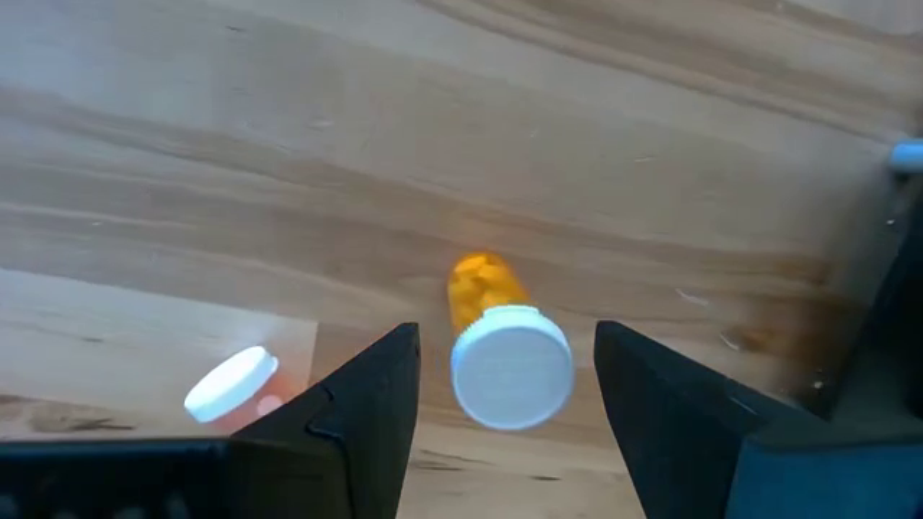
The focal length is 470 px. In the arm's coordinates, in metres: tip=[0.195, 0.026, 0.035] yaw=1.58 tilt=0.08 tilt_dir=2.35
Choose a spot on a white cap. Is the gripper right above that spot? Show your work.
White cap: pixel (505, 362)
Going straight down, the gripper lands at: (515, 339)
Gap right in the picture ≈ -0.004 m
Gap up in the picture ≈ 0.001 m
Picture right, in the arm's axes = (cos(yaw), sin(yaw)) = (cos(1.58), sin(1.58)) = (-0.009, 1.000)
Picture up, in the arm's axes = (-sin(yaw), cos(yaw)) = (-1.000, -0.009)
Move = gap right × picture right + gap up × picture up = -0.004 × (-0.009, 1.000) + 0.001 × (-1.000, -0.009) = (-0.001, -0.004) m
New position = tip + move = (0.195, 0.026) + (-0.001, -0.004) = (0.194, 0.022) m
Distance to move = √((-0.001)² + (-0.004)²) = 0.004 m
Lined up (within 0.02 m)? 0.004 < 0.02, so yes
